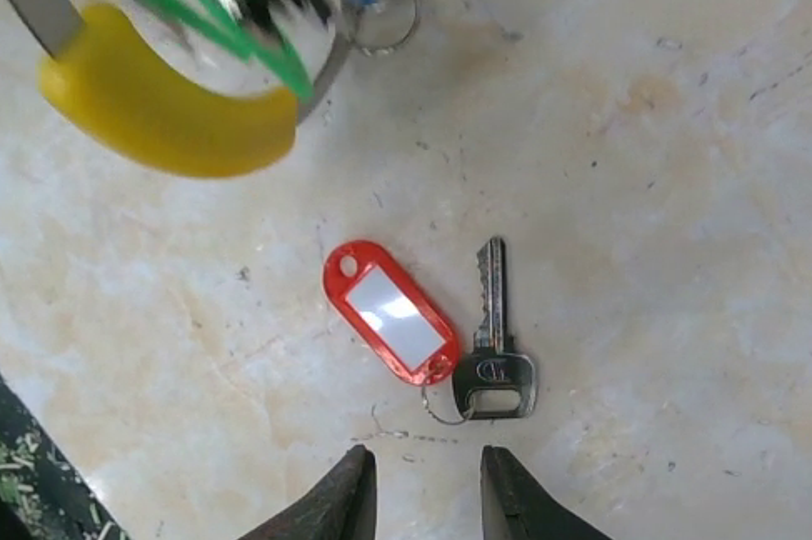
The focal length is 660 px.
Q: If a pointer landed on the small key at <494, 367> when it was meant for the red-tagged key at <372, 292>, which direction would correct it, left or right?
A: left
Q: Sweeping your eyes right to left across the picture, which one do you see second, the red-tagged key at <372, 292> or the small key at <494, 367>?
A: the red-tagged key
